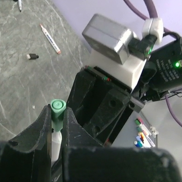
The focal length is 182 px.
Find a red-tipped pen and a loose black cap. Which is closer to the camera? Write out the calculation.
Red-tipped pen: pixel (50, 38), depth ≈ 58.9 cm
Loose black cap: pixel (32, 56), depth ≈ 49.1 cm
Comparison: 49.1 < 58.9
Answer: loose black cap
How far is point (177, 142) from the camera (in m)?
1.025
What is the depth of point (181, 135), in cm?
99.5
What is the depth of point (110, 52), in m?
0.163
